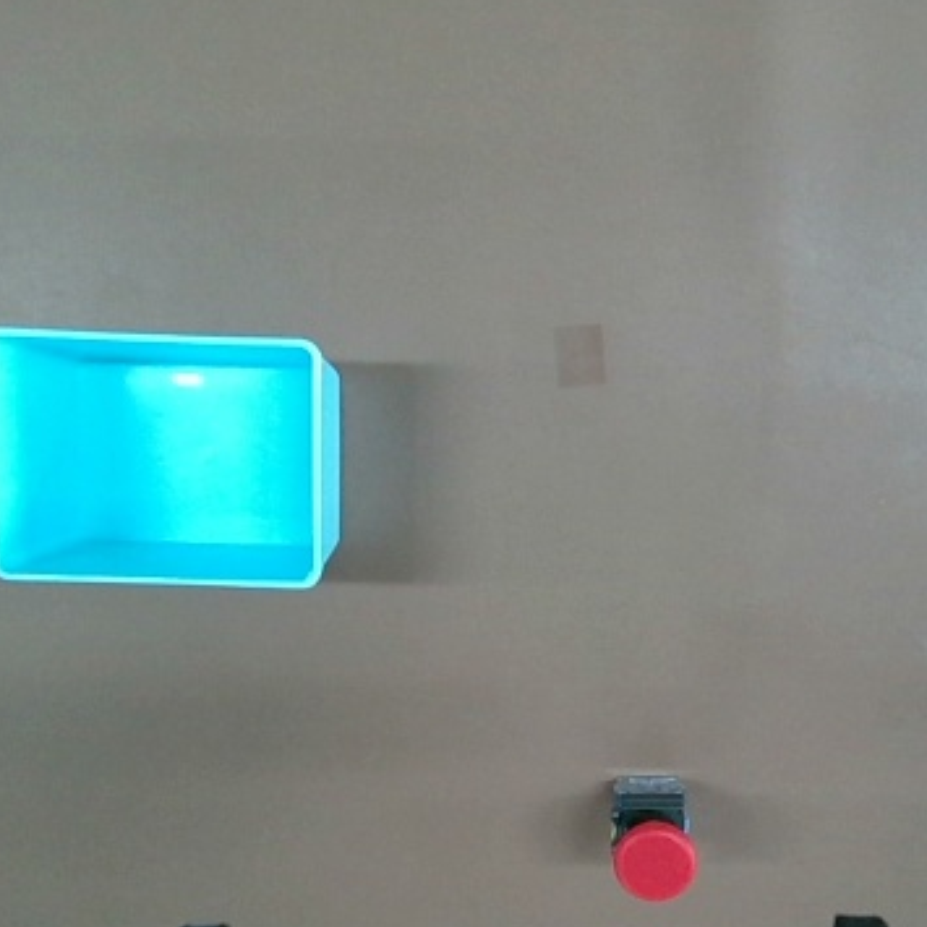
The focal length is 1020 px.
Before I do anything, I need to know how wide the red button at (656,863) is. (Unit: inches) 1.5 inches
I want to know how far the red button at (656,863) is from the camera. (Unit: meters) 0.479 meters
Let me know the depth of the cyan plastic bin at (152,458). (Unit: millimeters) 512 millimeters
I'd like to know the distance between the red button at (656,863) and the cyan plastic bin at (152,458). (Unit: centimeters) 32.2 centimeters
